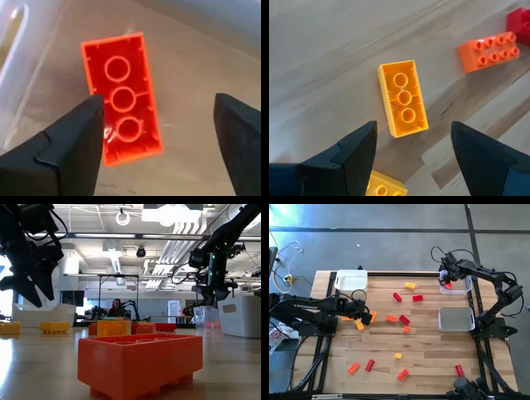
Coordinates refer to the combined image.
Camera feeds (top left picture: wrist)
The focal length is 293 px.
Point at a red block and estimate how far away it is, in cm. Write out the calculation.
Position in the image: (121, 99)
Edges: (111, 37), (133, 159)
Size in pixels = sqrt((133 - 111)^2 + (159 - 37)^2) = 124 px
Physical size ≈ 6.5 cm
Depth = focal length * physical size / size in pixels = 293 * 6.5 / 124 = 15.4 cm
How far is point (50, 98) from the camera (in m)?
0.17
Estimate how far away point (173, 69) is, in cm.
18.3
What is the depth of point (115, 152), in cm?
15.2
